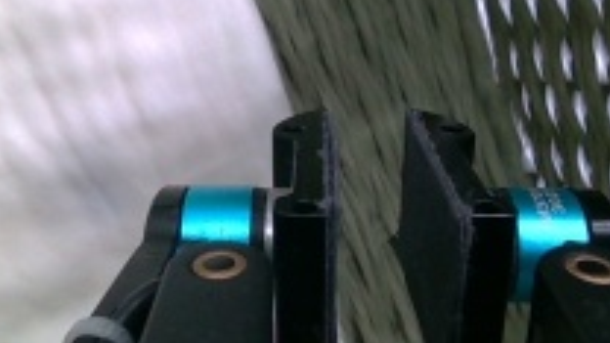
What is the Euclidean distance between the spot at pixel column 529, row 10 and the spot at pixel column 98, row 180, in millimeters? -> 100 mm
The spot at pixel column 579, row 218 closer than the spot at pixel column 89, row 297? True or false? -> true
the depth at the spot at pixel column 98, row 180, in millimeters? -> 136 mm
Compute the norm of the vector from the spot at pixel column 89, row 297 to the spot at pixel column 183, row 101. In millimeters, please. -> 47 mm
what is distance between the spot at pixel column 218, row 192 and the spot at pixel column 579, row 218
In millimeters, please. -> 46 mm
